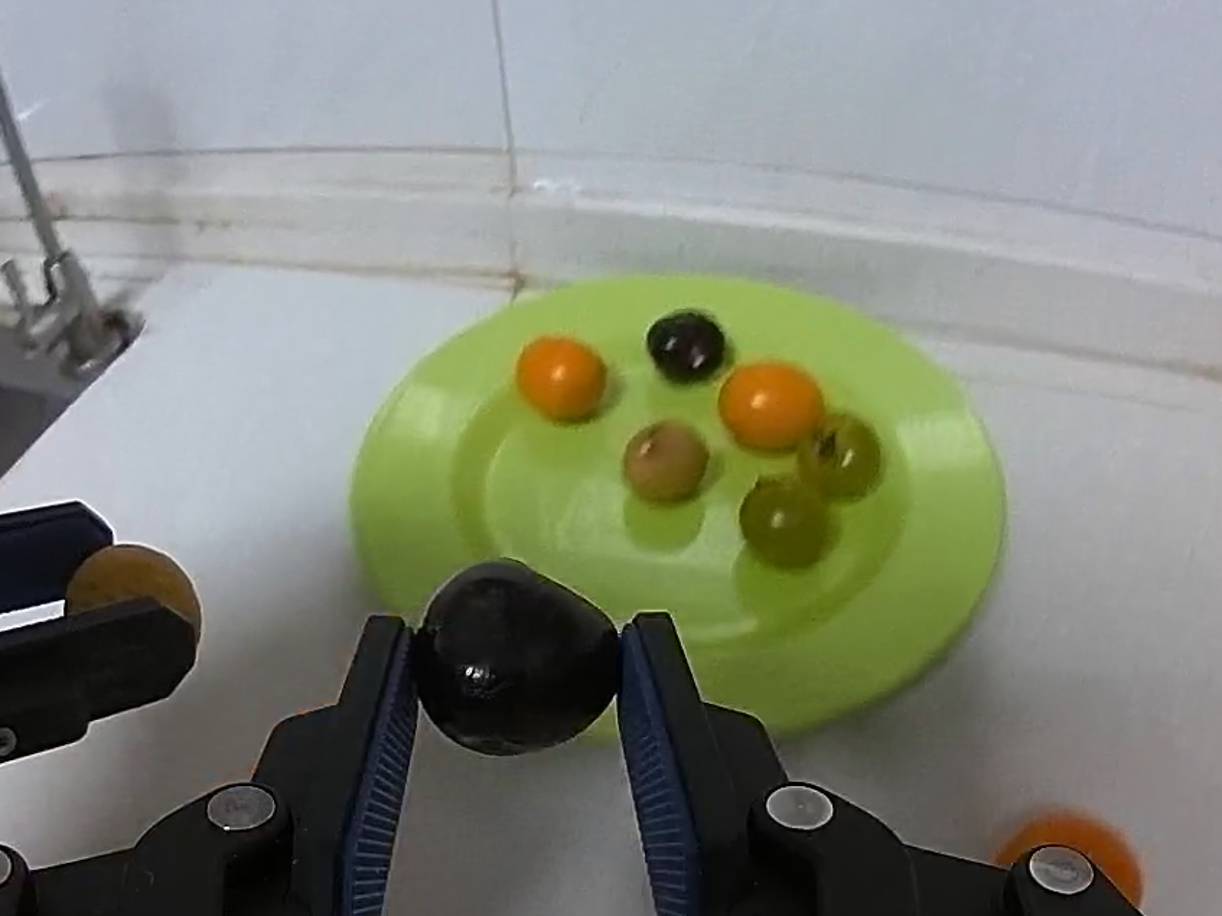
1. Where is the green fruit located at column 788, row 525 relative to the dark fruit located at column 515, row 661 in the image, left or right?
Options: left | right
right
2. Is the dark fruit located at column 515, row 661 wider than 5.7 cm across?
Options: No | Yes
No
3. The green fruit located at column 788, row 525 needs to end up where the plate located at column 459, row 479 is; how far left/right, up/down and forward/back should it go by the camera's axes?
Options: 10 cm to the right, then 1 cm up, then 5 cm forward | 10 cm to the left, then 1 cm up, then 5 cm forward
10 cm to the left, then 1 cm up, then 5 cm forward
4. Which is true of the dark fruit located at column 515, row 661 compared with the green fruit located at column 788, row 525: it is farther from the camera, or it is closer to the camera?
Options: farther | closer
closer
